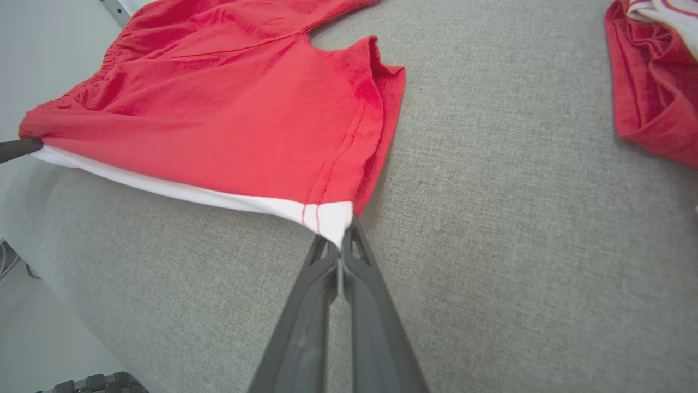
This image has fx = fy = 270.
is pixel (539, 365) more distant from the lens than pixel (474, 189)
No.
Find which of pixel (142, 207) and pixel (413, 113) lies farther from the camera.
Pixel (142, 207).
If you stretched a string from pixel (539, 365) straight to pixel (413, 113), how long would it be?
About 12.5 cm.
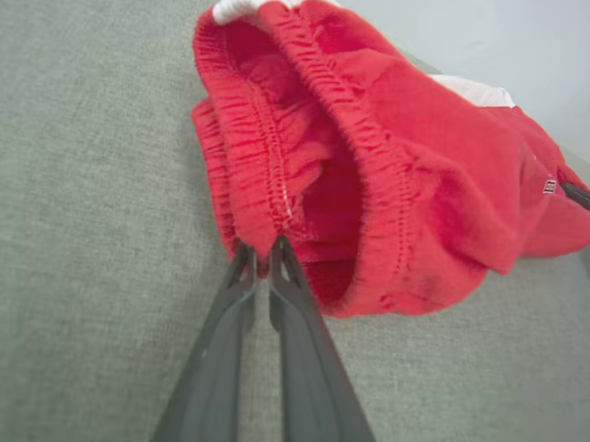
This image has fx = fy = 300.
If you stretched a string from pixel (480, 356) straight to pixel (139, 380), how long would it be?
About 13.9 cm.
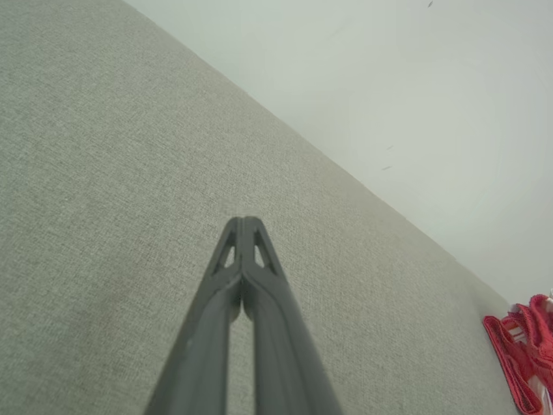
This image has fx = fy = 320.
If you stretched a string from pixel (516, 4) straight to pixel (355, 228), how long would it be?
About 45.1 cm.
